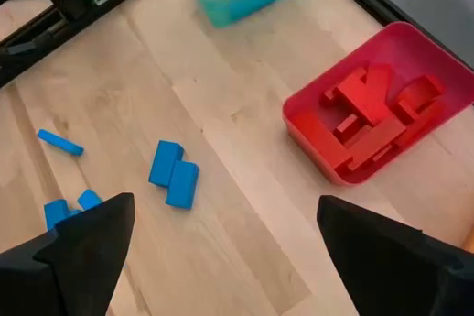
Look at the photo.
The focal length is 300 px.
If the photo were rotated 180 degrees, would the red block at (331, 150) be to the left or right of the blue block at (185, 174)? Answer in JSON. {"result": "left"}
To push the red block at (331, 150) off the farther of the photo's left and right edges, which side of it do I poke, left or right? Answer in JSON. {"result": "right"}
